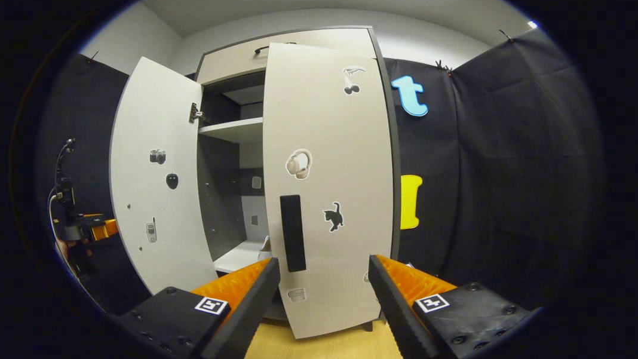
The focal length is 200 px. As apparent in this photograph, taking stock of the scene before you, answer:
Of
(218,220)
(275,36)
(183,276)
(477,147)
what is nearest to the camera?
(183,276)

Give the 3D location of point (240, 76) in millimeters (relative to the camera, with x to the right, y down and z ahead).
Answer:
(-212, -311, 412)

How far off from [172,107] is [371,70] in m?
0.479

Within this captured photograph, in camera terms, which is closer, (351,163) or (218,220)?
(351,163)

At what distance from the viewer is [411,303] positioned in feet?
0.227

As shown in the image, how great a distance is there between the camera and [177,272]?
30.2 cm

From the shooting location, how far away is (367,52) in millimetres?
382

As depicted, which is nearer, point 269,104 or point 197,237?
point 269,104

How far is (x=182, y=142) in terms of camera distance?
37.1 cm

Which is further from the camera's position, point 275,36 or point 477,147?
point 477,147

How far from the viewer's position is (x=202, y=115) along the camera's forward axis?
0.428m

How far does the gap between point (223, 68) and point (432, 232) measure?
128.2 centimetres

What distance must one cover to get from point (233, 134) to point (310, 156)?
0.326 meters

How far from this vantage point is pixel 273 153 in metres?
0.333

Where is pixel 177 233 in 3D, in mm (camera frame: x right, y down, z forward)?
(-327, 145, 340)

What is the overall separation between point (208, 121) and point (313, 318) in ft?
2.242

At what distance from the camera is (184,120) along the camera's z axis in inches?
14.39

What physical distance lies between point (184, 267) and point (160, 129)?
0.366 meters

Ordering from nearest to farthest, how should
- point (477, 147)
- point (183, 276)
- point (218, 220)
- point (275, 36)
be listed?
1. point (183, 276)
2. point (275, 36)
3. point (218, 220)
4. point (477, 147)

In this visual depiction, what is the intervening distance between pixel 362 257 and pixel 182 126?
1.795 feet

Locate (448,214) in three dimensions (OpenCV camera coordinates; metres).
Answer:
(0.769, 0.245, 0.934)

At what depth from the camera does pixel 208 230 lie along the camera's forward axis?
481mm

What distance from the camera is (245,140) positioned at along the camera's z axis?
648 mm
